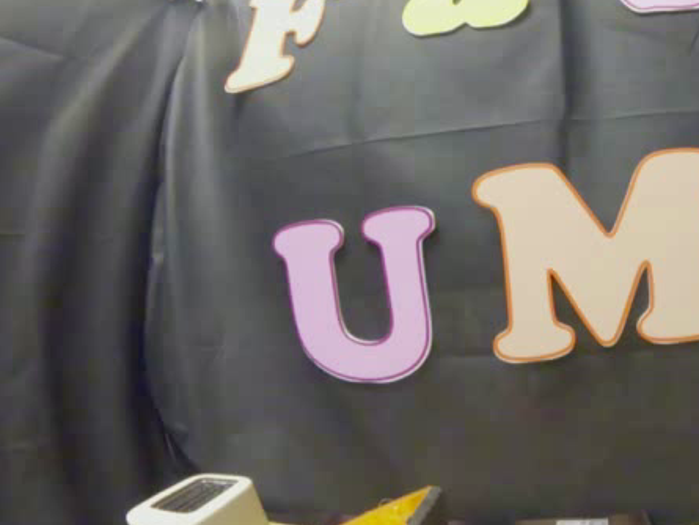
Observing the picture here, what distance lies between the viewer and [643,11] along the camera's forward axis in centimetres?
62.9

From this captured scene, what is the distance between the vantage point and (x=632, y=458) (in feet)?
1.964

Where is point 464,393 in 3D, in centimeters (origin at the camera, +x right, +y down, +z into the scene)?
(16.0, 22.1, 72.2)

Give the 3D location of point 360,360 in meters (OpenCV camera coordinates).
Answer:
(0.012, 0.175, 0.812)

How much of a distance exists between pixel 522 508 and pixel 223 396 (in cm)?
59.4

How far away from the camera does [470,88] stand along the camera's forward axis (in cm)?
74.7

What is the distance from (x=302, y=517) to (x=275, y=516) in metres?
0.067

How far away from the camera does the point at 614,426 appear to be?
0.611 meters

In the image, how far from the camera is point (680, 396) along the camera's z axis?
1.865ft

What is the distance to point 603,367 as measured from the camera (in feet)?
2.038

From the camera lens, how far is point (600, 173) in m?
0.634

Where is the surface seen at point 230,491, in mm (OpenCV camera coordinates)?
(-217, 373, 705)

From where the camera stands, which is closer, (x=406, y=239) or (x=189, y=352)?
(x=406, y=239)

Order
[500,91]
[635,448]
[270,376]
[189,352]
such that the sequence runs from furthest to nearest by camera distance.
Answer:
[189,352] → [270,376] → [500,91] → [635,448]

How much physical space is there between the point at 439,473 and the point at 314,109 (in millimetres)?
729

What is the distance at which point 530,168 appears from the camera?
2.228 ft

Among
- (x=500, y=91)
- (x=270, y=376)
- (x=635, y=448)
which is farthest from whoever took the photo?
(x=270, y=376)

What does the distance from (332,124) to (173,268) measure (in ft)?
1.509

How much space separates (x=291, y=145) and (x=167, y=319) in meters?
0.473

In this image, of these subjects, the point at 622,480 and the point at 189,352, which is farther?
the point at 189,352

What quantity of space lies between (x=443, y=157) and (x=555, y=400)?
439mm

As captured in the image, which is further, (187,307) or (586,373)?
(187,307)

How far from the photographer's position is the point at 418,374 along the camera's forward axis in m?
0.760
